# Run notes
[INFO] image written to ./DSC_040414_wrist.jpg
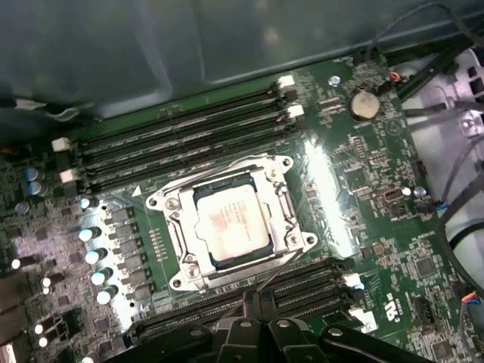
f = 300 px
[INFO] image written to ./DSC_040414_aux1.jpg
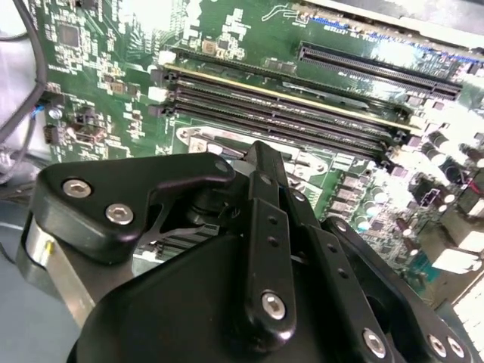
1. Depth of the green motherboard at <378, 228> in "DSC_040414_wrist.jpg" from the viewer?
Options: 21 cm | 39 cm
21 cm
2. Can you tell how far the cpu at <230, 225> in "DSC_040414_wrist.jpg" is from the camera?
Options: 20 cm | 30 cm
20 cm
